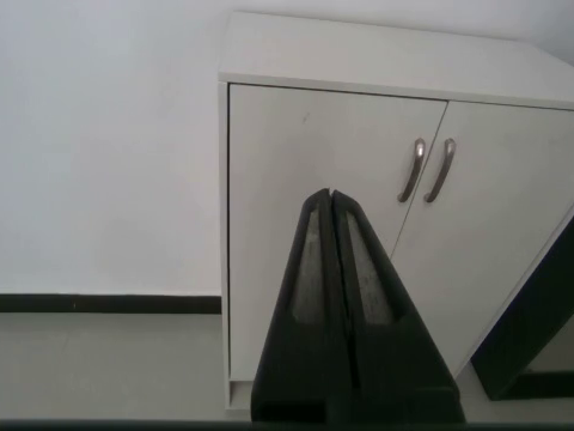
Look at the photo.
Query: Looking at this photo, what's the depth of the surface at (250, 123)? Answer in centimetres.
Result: 38.6 cm
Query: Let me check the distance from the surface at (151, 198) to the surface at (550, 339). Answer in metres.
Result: 0.801 m
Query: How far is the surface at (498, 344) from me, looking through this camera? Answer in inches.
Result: 33.2 in
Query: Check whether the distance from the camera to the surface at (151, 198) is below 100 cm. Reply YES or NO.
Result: YES
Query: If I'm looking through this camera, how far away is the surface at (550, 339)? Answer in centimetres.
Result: 70.8 cm
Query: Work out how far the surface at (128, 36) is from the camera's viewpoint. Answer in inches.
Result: 22.9 in
